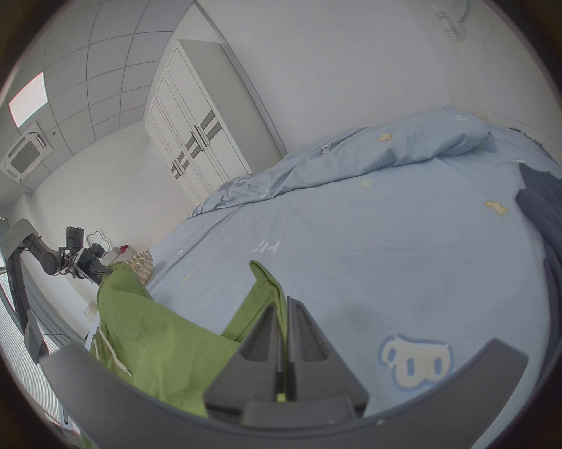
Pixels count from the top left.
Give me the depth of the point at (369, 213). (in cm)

19.3 cm

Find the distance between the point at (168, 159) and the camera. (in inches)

68.6 in

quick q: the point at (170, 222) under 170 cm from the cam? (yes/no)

No

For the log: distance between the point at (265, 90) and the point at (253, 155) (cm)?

70.5 cm

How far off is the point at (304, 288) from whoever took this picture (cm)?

14.7 cm

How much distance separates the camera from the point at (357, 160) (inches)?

12.4 in

